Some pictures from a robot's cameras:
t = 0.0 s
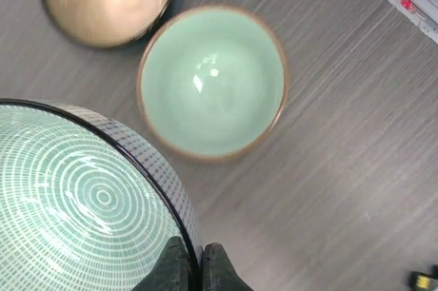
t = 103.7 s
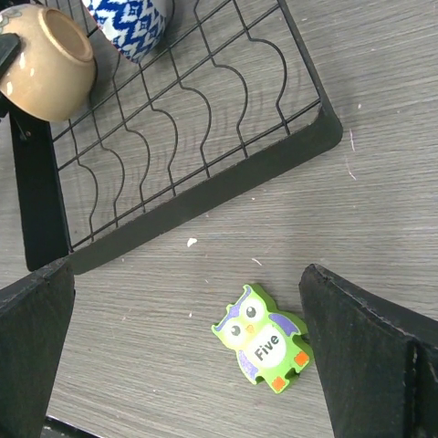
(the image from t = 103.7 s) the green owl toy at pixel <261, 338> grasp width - 6.8 cm
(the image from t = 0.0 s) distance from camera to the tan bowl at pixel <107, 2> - 38.5 cm
